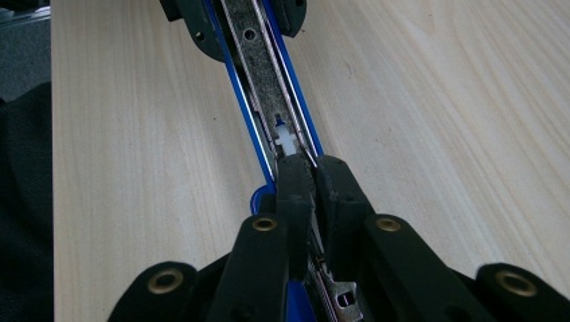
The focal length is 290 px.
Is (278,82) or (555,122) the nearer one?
(278,82)

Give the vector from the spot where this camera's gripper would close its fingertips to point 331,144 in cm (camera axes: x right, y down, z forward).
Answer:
(1.7, -1.6, 4.7)

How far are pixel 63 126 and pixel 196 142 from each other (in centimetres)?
8.2

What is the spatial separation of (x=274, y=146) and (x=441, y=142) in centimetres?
10.6

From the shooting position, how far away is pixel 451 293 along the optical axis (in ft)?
0.166

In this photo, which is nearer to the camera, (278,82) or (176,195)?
(278,82)

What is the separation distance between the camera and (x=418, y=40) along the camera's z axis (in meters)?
0.182

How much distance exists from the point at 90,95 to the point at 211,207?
0.349ft

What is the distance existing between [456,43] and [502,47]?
27 mm

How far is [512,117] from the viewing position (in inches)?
6.36

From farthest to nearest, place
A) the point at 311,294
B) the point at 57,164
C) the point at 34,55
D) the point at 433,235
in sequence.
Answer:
the point at 34,55
the point at 57,164
the point at 433,235
the point at 311,294

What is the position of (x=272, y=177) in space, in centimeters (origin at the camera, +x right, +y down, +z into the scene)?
(-0.4, 0.6, 10.2)

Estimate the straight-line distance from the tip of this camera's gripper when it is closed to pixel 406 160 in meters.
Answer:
0.071

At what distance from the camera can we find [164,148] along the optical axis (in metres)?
0.163

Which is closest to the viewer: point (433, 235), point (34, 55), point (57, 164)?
point (433, 235)

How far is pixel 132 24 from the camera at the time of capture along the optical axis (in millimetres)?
196

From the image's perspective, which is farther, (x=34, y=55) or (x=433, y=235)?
(x=34, y=55)

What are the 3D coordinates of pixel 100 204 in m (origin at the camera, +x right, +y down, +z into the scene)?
(-0.097, 0.023, 0.153)

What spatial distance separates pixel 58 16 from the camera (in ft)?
0.660

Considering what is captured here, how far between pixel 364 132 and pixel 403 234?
0.101 metres

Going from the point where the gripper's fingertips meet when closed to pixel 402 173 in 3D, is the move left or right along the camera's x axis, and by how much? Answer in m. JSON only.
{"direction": "right", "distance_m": 0.053}

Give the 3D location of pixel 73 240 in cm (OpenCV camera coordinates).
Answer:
(-10.7, 4.1, 14.7)

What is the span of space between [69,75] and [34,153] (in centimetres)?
5.5

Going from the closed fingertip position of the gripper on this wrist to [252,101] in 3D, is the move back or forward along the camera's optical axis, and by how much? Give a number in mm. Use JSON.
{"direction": "back", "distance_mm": 18}

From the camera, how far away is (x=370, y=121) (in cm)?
16.4

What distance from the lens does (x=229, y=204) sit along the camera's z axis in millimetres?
150

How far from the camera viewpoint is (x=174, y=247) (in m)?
0.144
